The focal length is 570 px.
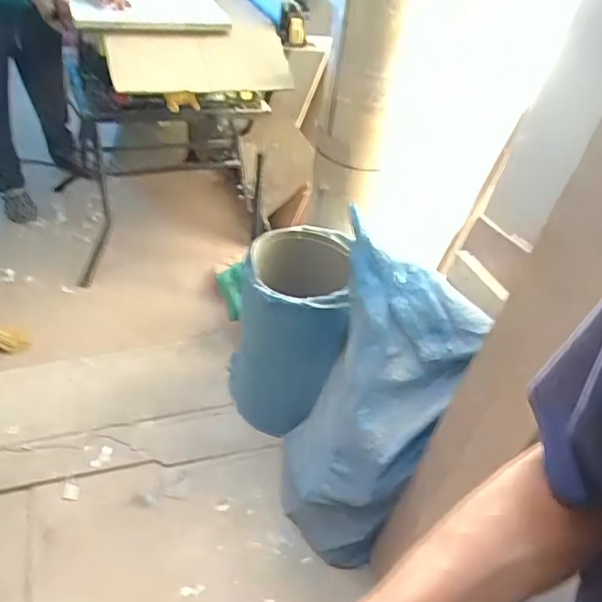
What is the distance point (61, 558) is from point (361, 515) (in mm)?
700

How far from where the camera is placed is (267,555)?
4.583 feet

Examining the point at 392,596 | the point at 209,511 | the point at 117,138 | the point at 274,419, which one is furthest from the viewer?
the point at 117,138

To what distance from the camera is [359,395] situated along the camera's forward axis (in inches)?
46.86

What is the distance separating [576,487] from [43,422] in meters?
1.57

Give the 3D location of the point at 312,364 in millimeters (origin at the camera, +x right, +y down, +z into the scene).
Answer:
(29, 161, 1438)

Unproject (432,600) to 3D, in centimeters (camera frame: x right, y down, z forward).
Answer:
(7.6, 17.3, 32.8)

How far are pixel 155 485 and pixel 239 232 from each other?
1365 mm

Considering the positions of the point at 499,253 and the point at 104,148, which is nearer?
the point at 499,253

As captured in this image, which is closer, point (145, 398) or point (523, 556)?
point (523, 556)

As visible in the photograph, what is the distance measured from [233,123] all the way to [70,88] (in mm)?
542

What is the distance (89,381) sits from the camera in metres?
1.67

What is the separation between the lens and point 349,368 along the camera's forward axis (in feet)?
3.96

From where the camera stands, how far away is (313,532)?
1.34 meters

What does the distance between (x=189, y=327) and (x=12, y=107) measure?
3.534 feet

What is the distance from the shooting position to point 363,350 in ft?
3.89

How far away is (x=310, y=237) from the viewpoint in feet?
4.79

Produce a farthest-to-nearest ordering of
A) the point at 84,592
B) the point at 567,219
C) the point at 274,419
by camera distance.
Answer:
the point at 274,419
the point at 84,592
the point at 567,219

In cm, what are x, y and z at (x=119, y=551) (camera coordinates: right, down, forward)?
(-43.5, 59.9, 136.0)

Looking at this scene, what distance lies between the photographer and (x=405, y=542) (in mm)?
1283

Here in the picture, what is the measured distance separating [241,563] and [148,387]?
567mm

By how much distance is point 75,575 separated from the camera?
4.251 feet
